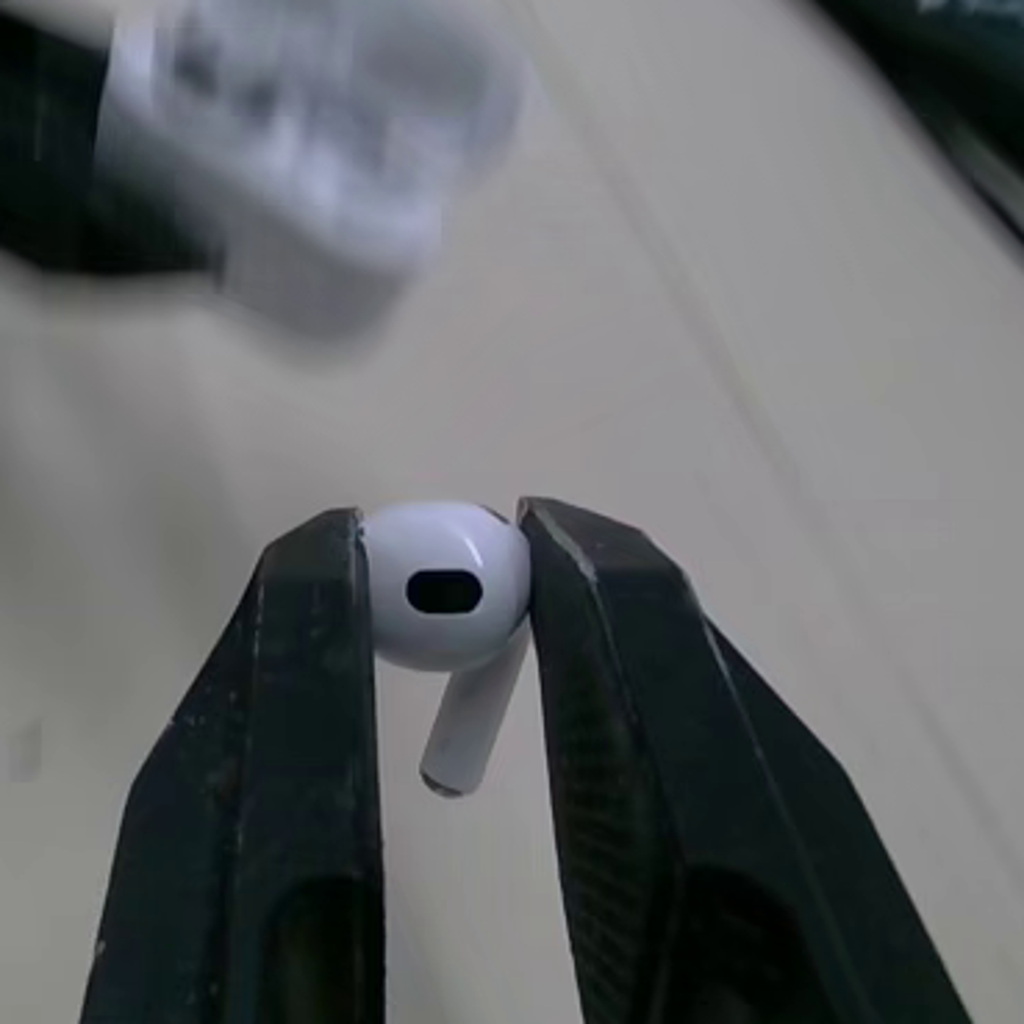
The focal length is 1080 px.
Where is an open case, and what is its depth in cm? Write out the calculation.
Location: (323, 90)
Opposite edges: (181, 5), (441, 234)
Span in pixels = √((441 - 181)² + (234 - 5)²) = 346 px
True span ≈ 4.7 cm
Distance = focal length × true span / span in pixels = 1080 × 4.7 / 346 = 14.7 cm
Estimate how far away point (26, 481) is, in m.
0.275
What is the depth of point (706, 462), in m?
0.345
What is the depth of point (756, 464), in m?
0.351
